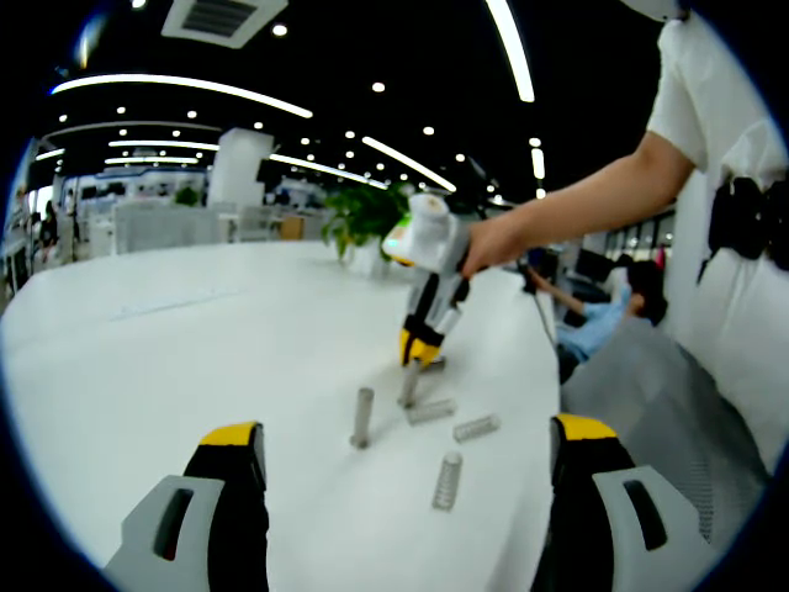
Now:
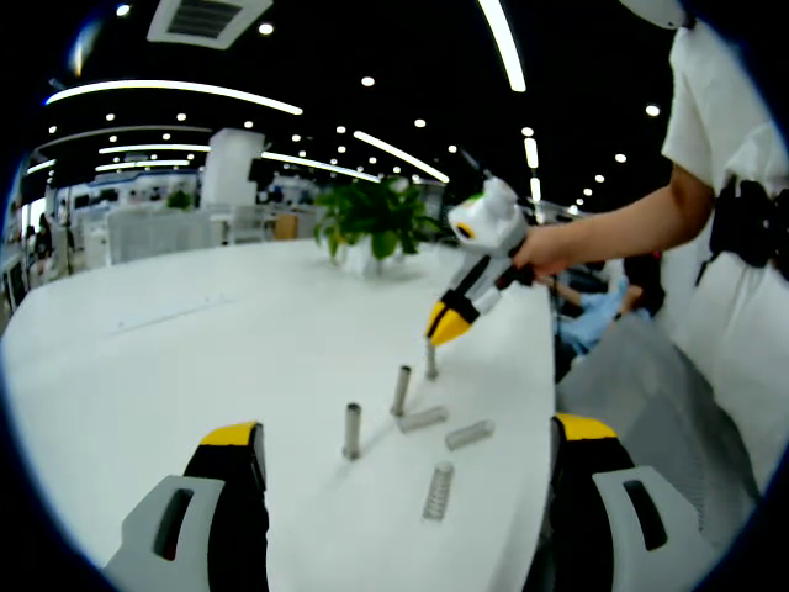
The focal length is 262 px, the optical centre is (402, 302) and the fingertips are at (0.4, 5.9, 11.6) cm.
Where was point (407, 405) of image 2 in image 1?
[416, 397]
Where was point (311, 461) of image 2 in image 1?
[317, 450]
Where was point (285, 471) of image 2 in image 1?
[291, 460]
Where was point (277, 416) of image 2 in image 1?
[281, 409]
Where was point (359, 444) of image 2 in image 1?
[368, 433]
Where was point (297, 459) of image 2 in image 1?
[303, 447]
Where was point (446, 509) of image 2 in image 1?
[454, 500]
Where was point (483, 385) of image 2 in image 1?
[491, 380]
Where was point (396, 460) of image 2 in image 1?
[404, 451]
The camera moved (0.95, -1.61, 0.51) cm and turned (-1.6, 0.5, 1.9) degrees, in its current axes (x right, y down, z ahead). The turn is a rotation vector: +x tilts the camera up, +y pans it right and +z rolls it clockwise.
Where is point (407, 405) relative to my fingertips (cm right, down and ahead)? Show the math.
In image 1: (416, 397)
Lens distortion: small
Without the rotation = (416, 397) rotated by (1.6, -0.5, -1.9) degrees = (417, 388)
Shift in y = 388 − 405 = -17 px
Pixels from centre = 388 − 302 = 86 px
Depth = (focal length × move down − pixels from centre × move ahead) ÷ shift = (262 × (-1.61) − 86 × 0.51) ÷ (-17) = (-421.82 − 43.86) ÷ (-17) = -465.68 ÷ (-17) = 27.4 cm
Right of the camera ≈ 0.5 cm
Down from the camera ≈ 11.4 cm
Offset = (right, down, depth) − fingertips = (0.5, 11.4, 27.4) − (0.4, 5.9, 11.6) = (0.1, 5.5, 15.8) cm
Between the fingers? no
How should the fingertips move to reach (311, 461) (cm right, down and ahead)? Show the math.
In image 1: (317, 450)
Lens distortion: too large to triangulate
Estimated depth ≈ 18.0 cm
Right of the camera ≈ -7.7 cm
Down from the camera ≈ 13.4 cm
Offset = (right, down, depth) − fingertips = (-7.7, 13.4, 18.0) − (0.4, 5.9, 11.6) = (-8.1, 7.5, 6.4) cm
Between the fingers? no
